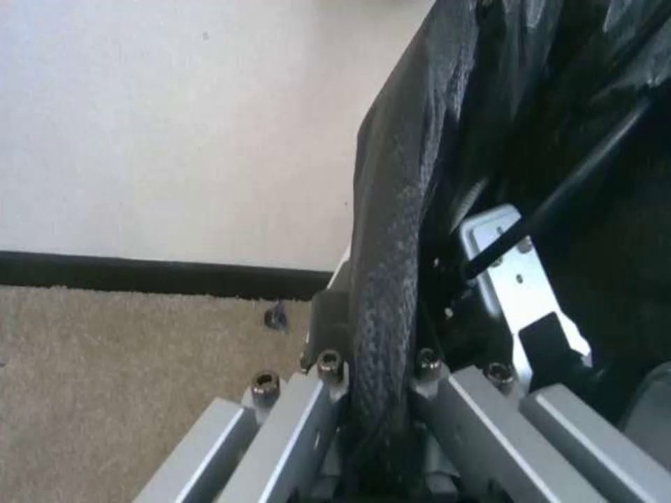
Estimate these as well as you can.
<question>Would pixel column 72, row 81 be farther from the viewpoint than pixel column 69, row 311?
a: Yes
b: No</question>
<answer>b</answer>
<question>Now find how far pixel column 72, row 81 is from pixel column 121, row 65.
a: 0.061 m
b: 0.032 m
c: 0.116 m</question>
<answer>a</answer>
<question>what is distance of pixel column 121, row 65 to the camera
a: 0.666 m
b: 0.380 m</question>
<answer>b</answer>
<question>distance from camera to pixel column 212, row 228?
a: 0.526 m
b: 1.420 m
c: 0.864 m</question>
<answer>a</answer>
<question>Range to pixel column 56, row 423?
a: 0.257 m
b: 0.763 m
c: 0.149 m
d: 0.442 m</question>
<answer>d</answer>
